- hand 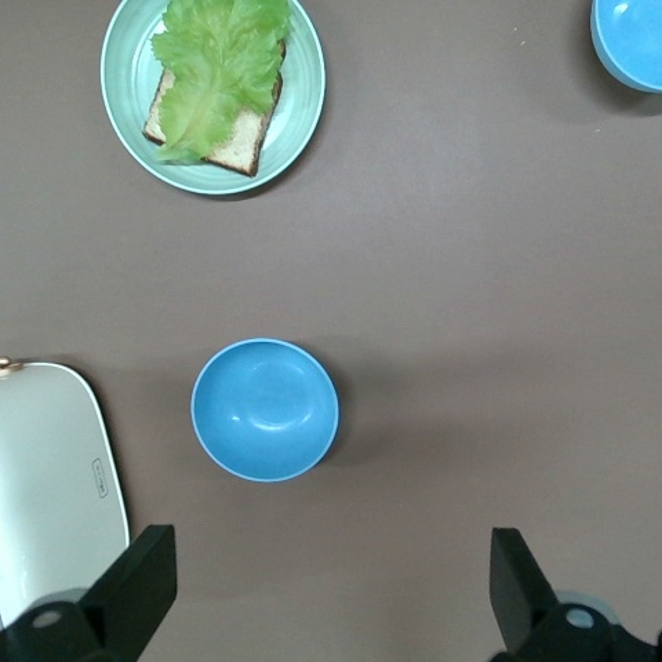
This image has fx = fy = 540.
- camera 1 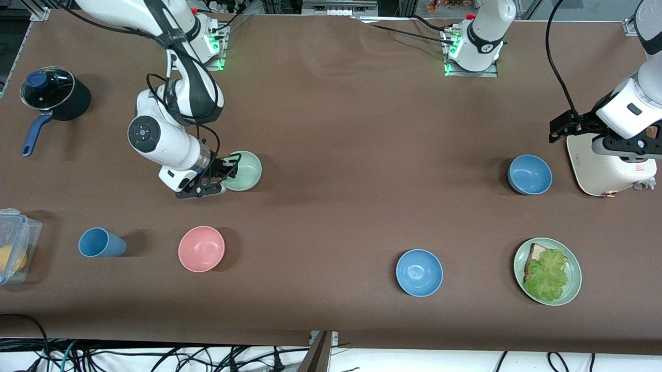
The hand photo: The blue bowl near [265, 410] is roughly fourteen centimetres across.
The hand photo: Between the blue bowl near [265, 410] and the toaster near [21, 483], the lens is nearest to the toaster.
